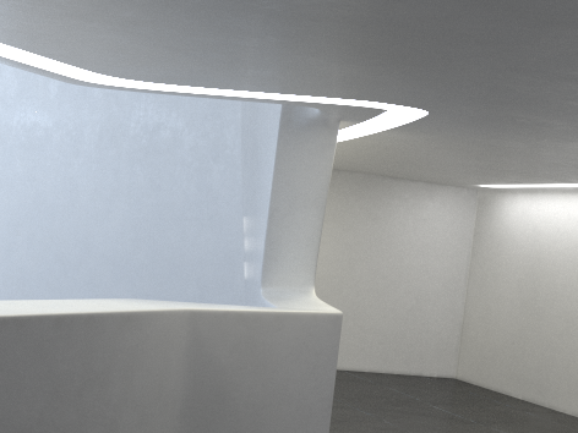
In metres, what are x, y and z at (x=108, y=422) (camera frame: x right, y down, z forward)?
(-1.60, 1.83, 9.45)

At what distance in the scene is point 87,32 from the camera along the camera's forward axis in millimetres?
7719

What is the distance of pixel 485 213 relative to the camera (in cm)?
2215

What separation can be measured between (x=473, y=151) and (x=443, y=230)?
25.0 feet

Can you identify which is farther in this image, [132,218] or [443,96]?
[132,218]

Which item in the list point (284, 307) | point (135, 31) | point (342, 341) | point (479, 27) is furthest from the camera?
point (342, 341)

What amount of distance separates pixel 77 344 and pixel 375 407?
29.1 feet

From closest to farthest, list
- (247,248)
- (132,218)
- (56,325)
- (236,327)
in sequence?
(56,325)
(236,327)
(247,248)
(132,218)

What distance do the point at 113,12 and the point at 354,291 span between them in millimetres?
14939

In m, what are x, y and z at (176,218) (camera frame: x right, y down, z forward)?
(-1.81, 0.03, 17.52)

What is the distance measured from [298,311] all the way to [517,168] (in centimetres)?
614

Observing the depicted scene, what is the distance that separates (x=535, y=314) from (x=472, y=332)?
2.07 m

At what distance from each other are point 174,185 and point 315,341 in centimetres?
641

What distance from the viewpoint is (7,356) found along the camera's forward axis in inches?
315

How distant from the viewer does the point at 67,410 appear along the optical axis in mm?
8825

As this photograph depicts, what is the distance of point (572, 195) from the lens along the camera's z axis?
64.6 feet

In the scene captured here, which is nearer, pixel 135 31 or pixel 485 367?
pixel 135 31

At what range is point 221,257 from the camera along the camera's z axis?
16752 mm

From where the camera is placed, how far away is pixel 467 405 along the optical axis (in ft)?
60.9

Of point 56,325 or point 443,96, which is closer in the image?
point 56,325

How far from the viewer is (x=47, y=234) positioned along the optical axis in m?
20.0

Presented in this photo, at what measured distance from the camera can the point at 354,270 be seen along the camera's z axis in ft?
70.5

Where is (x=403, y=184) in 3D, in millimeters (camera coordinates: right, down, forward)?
(2223, -625, 21831)
